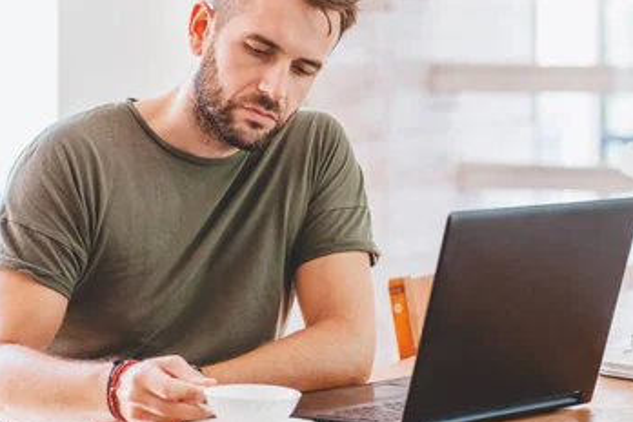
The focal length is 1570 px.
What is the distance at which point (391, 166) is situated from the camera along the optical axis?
14.5 ft

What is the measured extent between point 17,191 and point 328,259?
463mm

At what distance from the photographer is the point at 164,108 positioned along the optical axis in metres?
2.22

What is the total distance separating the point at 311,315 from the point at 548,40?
2.92 m

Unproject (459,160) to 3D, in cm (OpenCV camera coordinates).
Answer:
(43, -15, 473)

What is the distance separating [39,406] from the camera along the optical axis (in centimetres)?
188

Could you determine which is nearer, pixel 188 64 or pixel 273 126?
pixel 273 126

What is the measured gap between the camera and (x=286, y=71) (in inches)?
83.2

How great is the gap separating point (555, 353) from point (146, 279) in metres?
0.63

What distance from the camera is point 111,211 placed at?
6.94ft

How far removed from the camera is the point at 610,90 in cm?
439

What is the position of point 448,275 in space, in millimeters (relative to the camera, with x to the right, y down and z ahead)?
(133, 65, 1581)

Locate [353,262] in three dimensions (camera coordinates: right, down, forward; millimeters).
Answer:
(54, 75, 2284)

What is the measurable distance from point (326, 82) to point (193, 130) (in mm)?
1903

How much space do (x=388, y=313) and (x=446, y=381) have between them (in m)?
2.82

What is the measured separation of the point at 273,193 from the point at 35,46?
48.9 inches

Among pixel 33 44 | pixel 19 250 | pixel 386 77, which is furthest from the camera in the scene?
pixel 386 77

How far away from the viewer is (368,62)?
14.1 ft

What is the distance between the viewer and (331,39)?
85.4 inches

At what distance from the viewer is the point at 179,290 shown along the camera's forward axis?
2.16 metres

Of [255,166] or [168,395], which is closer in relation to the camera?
[168,395]

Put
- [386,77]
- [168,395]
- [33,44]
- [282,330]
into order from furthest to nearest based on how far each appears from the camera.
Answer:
1. [386,77]
2. [33,44]
3. [282,330]
4. [168,395]

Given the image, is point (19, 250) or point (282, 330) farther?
point (282, 330)
